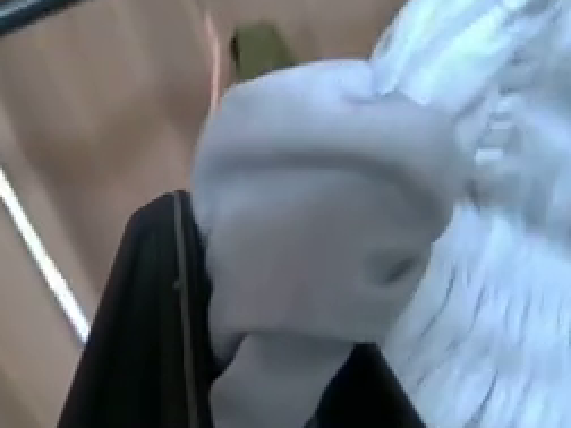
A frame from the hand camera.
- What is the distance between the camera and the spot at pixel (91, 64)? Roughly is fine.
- 675 millimetres
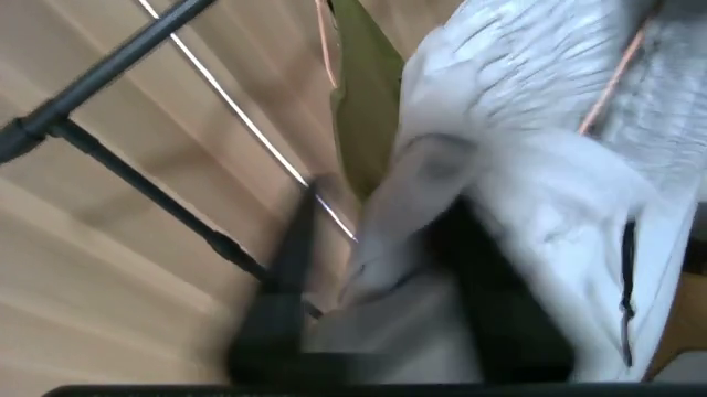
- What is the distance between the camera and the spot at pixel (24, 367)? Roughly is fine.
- 788 millimetres
